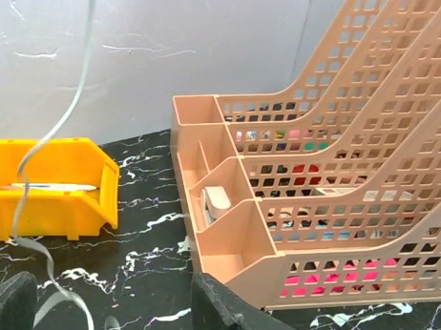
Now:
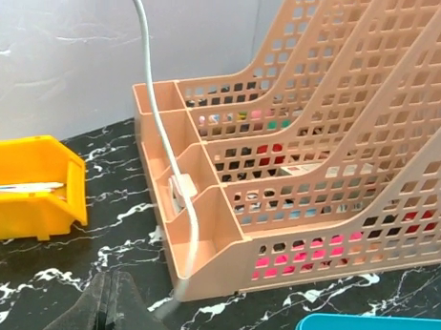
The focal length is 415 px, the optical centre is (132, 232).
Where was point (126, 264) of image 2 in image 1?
[153, 271]
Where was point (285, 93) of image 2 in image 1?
[326, 116]
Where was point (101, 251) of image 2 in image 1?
[129, 256]
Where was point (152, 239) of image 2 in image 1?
[180, 249]
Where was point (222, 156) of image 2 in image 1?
[258, 172]
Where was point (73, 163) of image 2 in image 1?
[107, 167]
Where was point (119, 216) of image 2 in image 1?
[149, 224]
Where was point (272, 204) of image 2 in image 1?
[304, 224]
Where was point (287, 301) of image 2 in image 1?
[315, 323]
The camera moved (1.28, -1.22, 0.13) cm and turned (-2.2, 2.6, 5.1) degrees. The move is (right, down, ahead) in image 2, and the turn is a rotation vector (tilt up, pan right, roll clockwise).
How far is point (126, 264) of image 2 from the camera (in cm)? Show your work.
In image 1: (153, 271)
Lens distortion: small
Corrected for the turn = (153, 271) rotated by (2.2, -2.6, -5.1) degrees = (137, 254)
Shift in x = 137 - 126 = 11 px
Pixels from centre = 137 - 132 = 5 px
Depth = (focal length * move right - pixels from centre * move ahead) / shift = (415 * 1.28 - 5 * 0.13) / 11 = (531.2 - 0.65) / 11 = 530.55 / 11 = 48.2 cm
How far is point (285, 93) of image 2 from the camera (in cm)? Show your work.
In image 1: (326, 116)
Lens distortion: small
Corrected for the turn = (326, 116) rotated by (2.2, -2.6, -5.1) degrees = (294, 85)
Shift in x = 294 - 285 = 9 px, too small to triangulate
Estimated depth: about 56.0 cm
